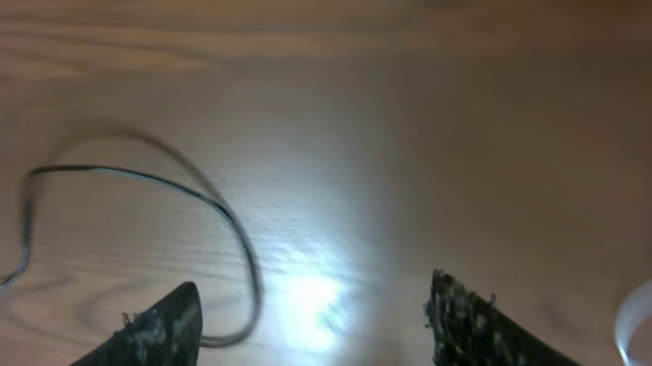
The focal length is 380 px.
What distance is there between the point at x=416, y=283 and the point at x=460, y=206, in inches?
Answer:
2.7 inches
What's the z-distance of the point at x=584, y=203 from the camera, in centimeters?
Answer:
26.4 centimeters
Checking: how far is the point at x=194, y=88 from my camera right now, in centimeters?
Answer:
27.3 centimeters
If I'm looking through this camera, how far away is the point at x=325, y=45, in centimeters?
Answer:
25.5 centimeters
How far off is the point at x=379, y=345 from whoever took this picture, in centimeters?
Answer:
31.4 centimeters
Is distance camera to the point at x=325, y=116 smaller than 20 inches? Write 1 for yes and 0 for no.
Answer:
1
